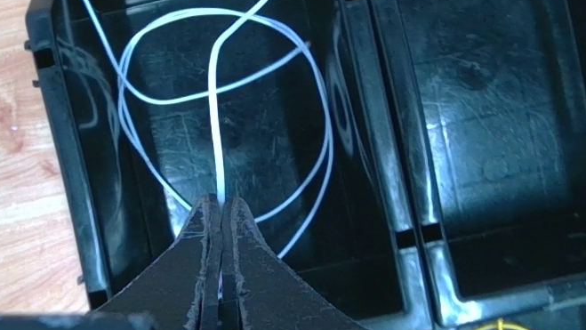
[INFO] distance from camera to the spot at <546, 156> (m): 0.29
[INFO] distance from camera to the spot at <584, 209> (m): 0.29
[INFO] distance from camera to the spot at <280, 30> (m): 0.28
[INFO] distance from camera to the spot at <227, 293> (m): 0.09
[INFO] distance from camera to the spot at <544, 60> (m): 0.29
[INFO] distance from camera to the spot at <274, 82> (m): 0.28
